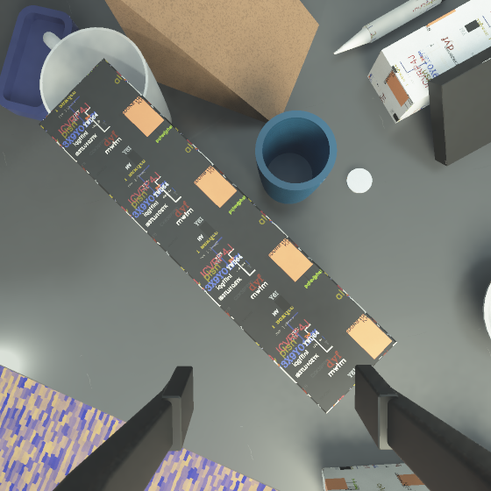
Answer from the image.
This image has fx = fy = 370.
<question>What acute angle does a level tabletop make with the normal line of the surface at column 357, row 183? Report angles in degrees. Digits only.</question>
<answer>90</answer>
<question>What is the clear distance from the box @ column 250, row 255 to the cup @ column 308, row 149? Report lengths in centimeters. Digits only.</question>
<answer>2.5</answer>
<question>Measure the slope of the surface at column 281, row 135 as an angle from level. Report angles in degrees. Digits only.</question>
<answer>88</answer>
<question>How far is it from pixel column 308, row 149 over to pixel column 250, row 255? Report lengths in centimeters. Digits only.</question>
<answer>15.9</answer>
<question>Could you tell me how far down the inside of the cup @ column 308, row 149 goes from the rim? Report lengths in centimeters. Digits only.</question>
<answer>7.2</answer>
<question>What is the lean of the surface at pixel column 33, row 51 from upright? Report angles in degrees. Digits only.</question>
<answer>90</answer>
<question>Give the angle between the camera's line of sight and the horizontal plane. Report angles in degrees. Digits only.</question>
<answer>86</answer>
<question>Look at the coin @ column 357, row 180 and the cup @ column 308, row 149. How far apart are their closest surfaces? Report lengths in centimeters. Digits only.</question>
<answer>2.6</answer>
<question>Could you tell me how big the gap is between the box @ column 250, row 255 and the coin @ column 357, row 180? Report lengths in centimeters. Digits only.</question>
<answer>8.2</answer>
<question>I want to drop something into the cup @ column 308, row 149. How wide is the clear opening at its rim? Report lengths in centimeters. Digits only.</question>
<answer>4.6</answer>
